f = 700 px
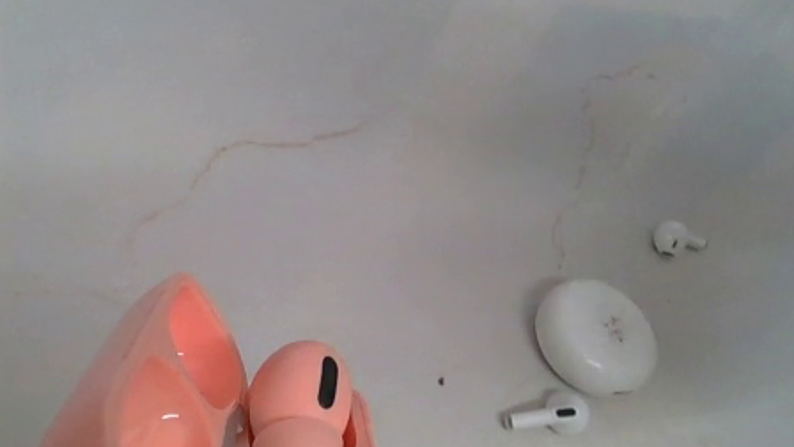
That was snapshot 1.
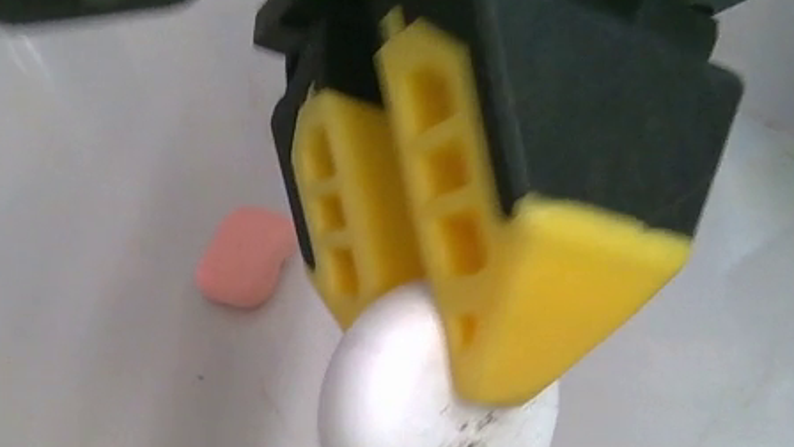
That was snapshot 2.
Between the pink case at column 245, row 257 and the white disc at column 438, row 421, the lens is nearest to the white disc.
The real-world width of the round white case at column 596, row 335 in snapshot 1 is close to 2 inches.
